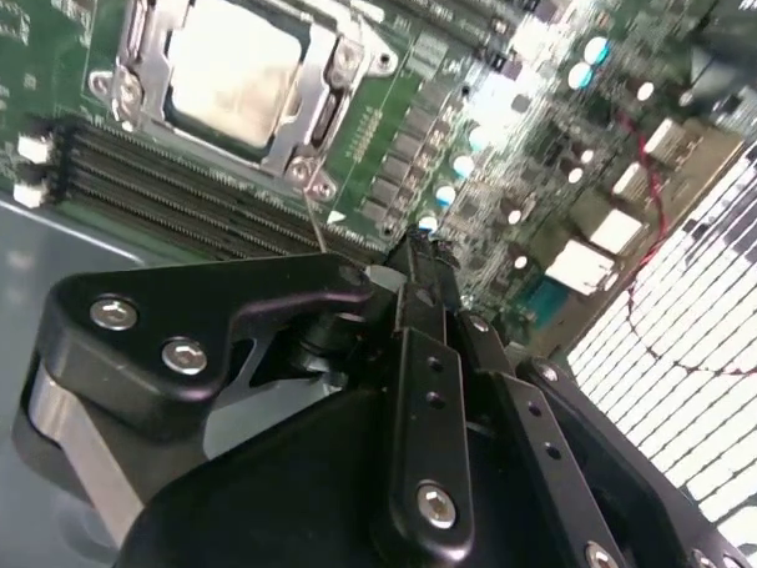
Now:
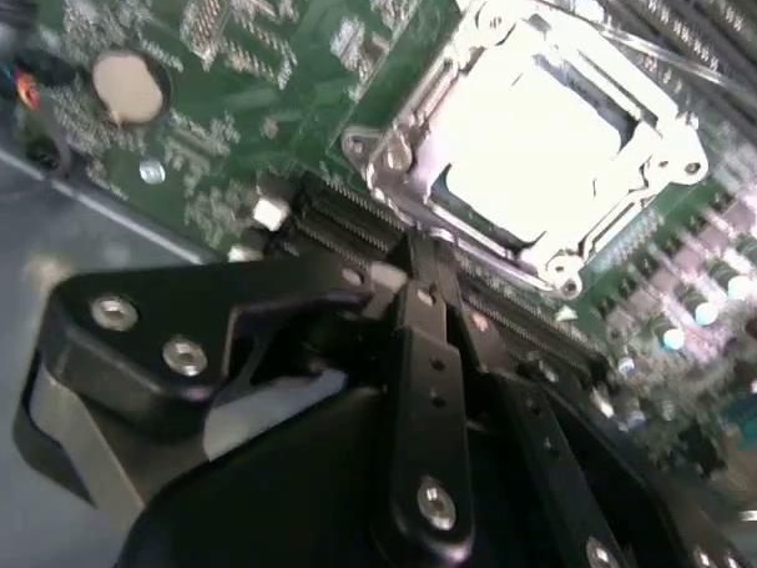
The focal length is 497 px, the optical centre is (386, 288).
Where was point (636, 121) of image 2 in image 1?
[308, 25]
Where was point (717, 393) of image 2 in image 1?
[504, 279]
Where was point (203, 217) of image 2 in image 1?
[6, 168]
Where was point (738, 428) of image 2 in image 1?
[534, 312]
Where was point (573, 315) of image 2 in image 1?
[340, 216]
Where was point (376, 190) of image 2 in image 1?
[124, 121]
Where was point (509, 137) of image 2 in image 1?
[207, 56]
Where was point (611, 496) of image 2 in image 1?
on the gripper
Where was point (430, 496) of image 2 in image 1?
on the gripper
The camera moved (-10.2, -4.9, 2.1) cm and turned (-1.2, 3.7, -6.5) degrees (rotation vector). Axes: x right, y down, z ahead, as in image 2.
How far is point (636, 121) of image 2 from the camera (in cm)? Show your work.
Match in image 1: (308, 25)
Lens distortion: small
Corrected for the turn = (308, 25) rotated by (1.2, -3.7, 6.5) degrees = (305, 0)
Disparity in x = 305 - 636 = -331 px
Pixels from centre = 305 - 386 = -81 px
Depth = (focal length * move right - pixels from centre * move ahead) / disparity = (497 * (-10.2) - (-81) * 2.1) / (-331) = (-5069.4 - (-170.1)) / (-331) = -4899.3 / (-331) = 14.8 cm
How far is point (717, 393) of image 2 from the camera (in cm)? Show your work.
Match in image 1: (504, 279)
Lens distortion: small
Corrected for the turn = (504, 279) rotated by (1.2, -3.7, 6.5) degrees = (472, 280)
Disparity in x = 472 - 717 = -245 px
Pixels from centre = 472 - 386 = 86 px
Depth = (focal length * move right - pixels from centre * move ahead) / disparity = (497 * (-10.2) - 86 * 2.1) / (-245) = (-5069.4 - 180.6) / (-245) = -5250 / (-245) = 21.4 cm
